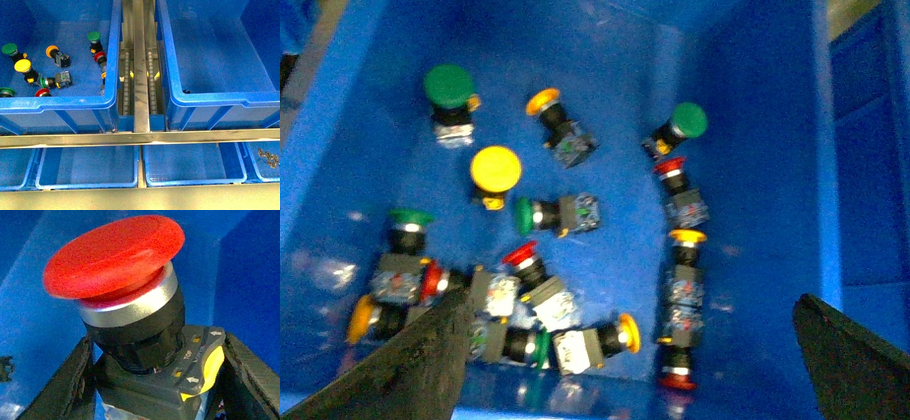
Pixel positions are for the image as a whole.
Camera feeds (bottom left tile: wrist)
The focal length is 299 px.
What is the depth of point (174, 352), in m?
0.081
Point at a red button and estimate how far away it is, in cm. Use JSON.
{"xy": [117, 255], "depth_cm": 6.8}
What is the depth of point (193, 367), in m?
0.078
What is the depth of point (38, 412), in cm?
6.6
